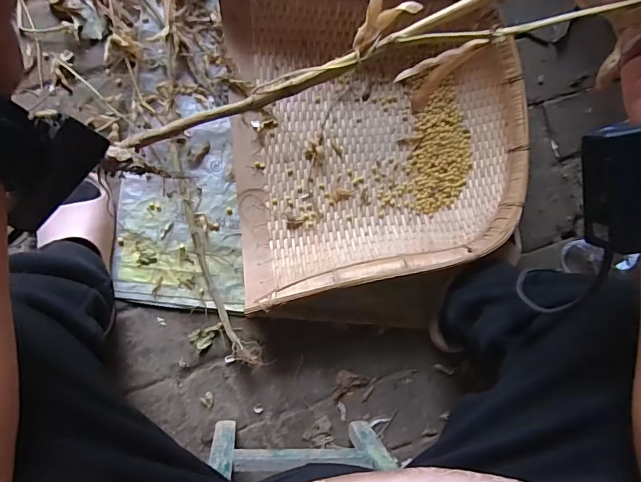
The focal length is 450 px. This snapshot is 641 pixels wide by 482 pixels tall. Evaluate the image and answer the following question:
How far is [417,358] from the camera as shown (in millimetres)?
738

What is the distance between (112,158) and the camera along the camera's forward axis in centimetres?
36.5

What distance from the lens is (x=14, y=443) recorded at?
0.775ft

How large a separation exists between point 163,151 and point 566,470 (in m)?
0.636

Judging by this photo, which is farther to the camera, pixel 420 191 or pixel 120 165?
pixel 420 191

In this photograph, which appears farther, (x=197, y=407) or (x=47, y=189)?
(x=197, y=407)

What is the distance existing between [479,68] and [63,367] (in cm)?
70.0

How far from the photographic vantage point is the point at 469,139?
745 mm

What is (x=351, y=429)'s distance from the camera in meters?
0.696

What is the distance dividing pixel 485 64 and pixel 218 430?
2.260ft

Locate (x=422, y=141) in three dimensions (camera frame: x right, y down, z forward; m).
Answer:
(0.166, -0.160, 0.744)

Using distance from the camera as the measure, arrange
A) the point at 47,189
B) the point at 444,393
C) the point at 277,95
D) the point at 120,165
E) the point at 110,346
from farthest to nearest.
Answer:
1. the point at 444,393
2. the point at 110,346
3. the point at 120,165
4. the point at 277,95
5. the point at 47,189

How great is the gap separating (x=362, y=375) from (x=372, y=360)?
0.028m

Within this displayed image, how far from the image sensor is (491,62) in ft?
2.330

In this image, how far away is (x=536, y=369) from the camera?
363mm

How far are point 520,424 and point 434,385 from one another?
399 millimetres

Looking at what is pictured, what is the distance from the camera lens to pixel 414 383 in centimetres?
73.5

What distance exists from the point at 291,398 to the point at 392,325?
199 millimetres

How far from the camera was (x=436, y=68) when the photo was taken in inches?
11.34

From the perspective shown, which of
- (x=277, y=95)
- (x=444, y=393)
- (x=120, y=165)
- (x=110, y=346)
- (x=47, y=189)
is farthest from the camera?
(x=444, y=393)

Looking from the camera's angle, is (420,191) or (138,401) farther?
(420,191)

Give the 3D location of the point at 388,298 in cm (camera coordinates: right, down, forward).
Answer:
(10.9, 9.4, 72.0)

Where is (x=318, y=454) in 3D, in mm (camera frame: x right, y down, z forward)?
(-3, 286, 586)
